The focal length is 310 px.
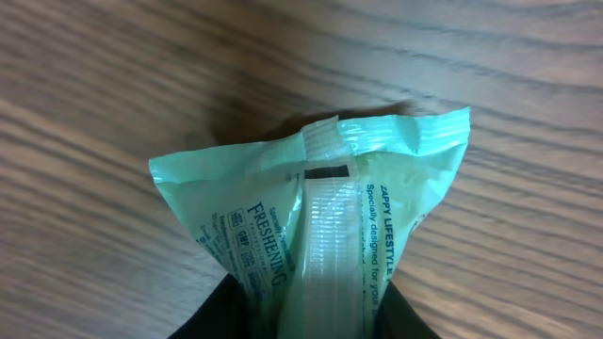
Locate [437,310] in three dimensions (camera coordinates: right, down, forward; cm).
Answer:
(5.3, 5.5, 12.0)

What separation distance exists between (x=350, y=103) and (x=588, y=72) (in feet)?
0.26

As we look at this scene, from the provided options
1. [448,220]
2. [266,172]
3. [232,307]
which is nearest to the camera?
[232,307]

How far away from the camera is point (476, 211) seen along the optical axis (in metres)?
0.11

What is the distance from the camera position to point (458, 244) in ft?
0.37

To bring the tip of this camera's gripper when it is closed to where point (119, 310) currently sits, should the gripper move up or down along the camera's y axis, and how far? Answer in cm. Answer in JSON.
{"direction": "down", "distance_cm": 2.2}

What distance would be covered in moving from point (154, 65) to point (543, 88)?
12.7 cm

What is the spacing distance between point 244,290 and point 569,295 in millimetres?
127

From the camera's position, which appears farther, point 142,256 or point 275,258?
point 142,256

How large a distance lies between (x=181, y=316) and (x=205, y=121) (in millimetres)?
79

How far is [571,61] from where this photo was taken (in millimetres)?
98

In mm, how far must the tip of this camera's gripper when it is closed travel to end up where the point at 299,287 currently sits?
24

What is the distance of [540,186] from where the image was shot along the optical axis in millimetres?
108

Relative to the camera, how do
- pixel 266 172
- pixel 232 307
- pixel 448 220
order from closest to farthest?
pixel 232 307 → pixel 266 172 → pixel 448 220

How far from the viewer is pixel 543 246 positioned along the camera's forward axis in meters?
0.11

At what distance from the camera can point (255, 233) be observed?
0.08m

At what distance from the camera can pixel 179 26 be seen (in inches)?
3.77

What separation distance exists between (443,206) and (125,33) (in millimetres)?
122

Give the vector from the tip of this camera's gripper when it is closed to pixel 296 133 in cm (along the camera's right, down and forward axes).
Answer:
(-0.1, -4.5, 0.2)

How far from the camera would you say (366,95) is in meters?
0.10

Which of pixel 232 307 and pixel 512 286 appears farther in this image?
pixel 512 286

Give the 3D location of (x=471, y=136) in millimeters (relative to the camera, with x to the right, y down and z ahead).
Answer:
(57, -12, 104)

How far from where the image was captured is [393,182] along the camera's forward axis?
0.09 metres

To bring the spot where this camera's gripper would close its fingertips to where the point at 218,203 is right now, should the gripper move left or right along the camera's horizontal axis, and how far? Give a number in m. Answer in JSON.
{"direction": "left", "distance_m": 0.023}

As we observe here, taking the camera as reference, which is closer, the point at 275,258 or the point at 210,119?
the point at 275,258

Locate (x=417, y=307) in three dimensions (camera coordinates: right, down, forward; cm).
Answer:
(4.5, 5.4, 12.0)

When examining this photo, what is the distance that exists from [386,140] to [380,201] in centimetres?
2.5
